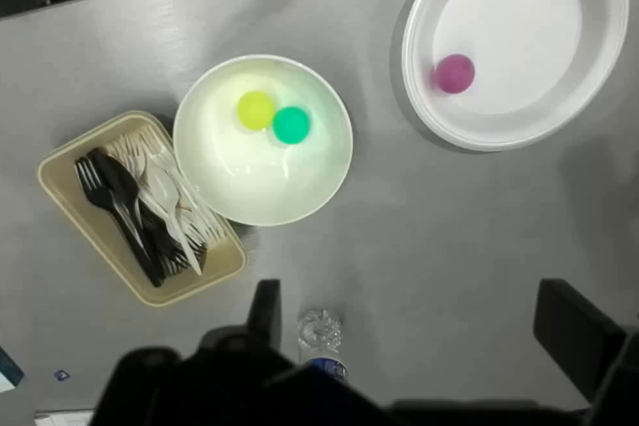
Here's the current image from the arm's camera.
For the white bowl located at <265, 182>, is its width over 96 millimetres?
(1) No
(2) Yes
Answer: 2
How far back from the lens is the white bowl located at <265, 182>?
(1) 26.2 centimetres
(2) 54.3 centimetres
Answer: 2
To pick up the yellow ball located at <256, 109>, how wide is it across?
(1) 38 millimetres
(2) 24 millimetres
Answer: 1
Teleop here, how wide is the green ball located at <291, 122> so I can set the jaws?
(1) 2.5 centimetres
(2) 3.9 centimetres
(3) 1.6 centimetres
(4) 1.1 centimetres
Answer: 2
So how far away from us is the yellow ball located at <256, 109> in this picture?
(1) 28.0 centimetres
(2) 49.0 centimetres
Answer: 2
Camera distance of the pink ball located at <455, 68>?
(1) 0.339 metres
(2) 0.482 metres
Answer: 2
